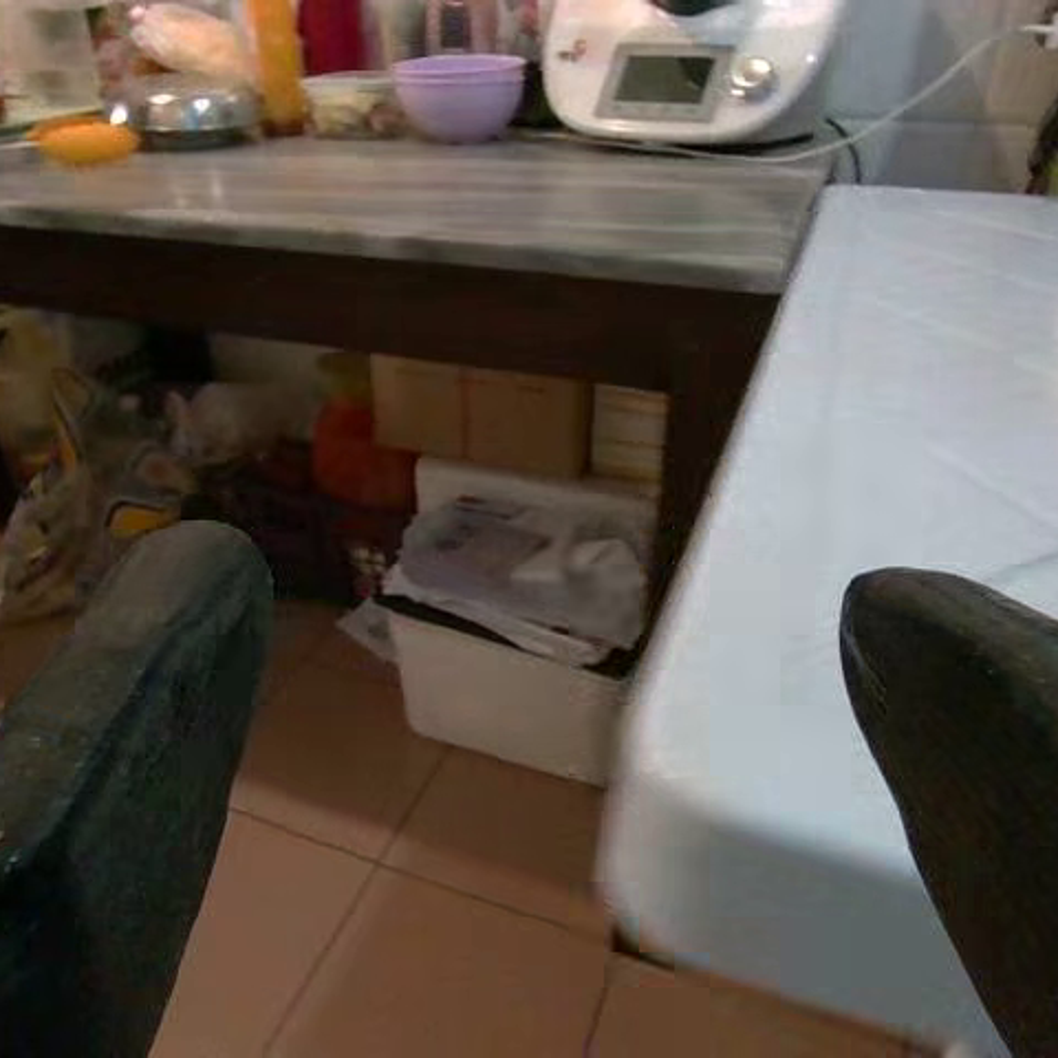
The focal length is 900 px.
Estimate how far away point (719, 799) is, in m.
0.159
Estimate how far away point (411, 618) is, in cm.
105.7
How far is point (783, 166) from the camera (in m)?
0.833
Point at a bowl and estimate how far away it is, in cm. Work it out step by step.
Pixel: (457, 98)
Edge pixels: (400, 99), (521, 99)
Apparent span = 521 - 400 = 121 px
Physical span ~ 12.8 cm
Depth = focal length * physical span / apparent span = 900 * 12.8 / 121 = 95.2 cm
